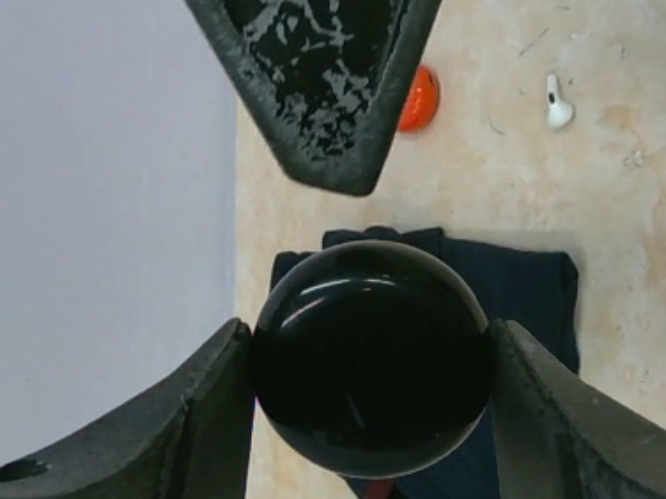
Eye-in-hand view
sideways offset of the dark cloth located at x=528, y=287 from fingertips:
Right: 81 mm
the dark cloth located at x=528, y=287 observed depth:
374 mm
